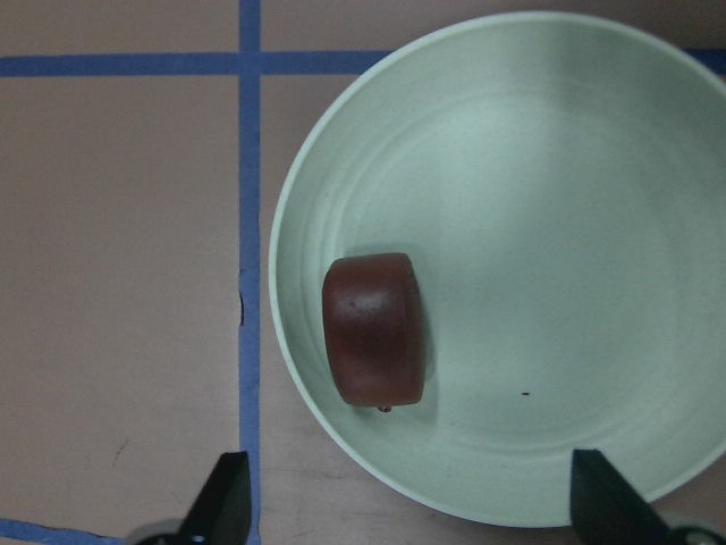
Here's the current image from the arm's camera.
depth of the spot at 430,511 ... 25 cm.
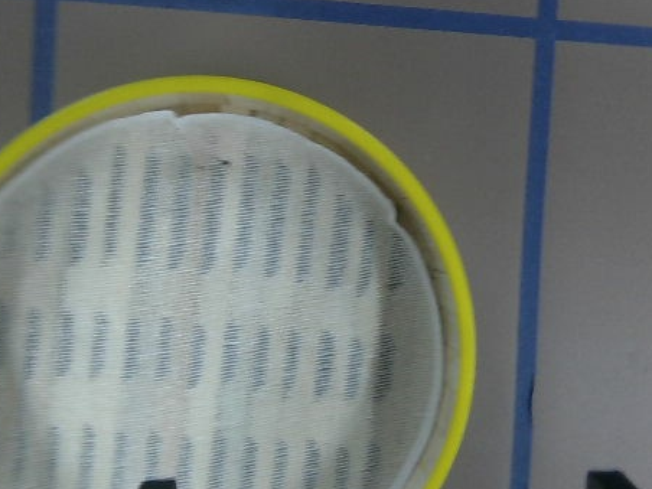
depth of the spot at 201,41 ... 31 cm.
